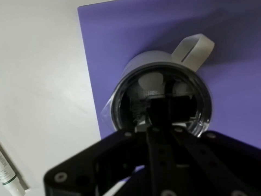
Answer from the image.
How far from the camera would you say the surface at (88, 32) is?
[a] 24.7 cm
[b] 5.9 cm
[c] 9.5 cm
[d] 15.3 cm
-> a
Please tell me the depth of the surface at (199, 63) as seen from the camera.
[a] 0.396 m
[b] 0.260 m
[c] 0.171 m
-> c
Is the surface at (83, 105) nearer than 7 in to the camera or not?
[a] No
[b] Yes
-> a
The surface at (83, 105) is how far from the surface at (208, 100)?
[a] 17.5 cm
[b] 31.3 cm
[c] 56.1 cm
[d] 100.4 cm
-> a
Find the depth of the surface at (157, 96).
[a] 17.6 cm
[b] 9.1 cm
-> a
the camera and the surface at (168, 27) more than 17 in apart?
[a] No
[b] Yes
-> a
